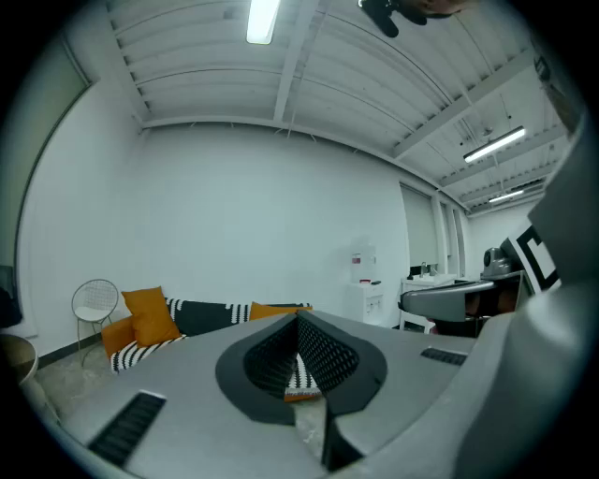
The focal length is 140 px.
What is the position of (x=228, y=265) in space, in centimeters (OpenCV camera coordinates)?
(-65.8, 23.4, 122.5)

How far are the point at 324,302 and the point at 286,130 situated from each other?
2212 mm

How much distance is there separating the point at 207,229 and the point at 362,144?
7.556 ft

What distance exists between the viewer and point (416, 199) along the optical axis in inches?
101.17

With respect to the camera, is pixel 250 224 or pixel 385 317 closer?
pixel 250 224

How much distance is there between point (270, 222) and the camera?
4.593ft

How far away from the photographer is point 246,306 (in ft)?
3.907

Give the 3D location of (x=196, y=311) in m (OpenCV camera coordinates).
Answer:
(-0.931, 0.640, 1.025)

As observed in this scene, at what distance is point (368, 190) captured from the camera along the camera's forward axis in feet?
6.120

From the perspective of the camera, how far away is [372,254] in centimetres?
134.6

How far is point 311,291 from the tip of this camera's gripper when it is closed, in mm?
1380

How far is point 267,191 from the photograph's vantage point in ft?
4.718

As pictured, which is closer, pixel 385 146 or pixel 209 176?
pixel 209 176

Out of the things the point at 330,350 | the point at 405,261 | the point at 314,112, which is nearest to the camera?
the point at 330,350

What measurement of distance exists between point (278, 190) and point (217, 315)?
137.9 centimetres

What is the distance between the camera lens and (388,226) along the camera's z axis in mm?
1879

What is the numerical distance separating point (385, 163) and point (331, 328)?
9.636 feet

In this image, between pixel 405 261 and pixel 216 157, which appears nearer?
pixel 216 157

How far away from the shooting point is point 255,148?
147.7 centimetres

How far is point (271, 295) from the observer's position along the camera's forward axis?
50.85 inches

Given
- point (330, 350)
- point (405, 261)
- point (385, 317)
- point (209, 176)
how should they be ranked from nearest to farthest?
point (330, 350) → point (209, 176) → point (385, 317) → point (405, 261)

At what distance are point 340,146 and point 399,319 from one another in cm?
277.2

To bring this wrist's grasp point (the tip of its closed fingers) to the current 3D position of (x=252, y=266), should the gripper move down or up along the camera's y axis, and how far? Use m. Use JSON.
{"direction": "down", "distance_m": 0.193}

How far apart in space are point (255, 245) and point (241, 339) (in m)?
1.318

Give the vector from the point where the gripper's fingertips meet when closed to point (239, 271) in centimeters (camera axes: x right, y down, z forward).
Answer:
(-57.2, 24.3, 113.3)

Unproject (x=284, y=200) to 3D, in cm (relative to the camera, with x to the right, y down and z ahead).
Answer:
(-15.7, -42.5, 147.8)

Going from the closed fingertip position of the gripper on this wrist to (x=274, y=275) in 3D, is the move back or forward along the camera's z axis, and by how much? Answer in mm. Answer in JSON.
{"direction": "forward", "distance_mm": 1220}
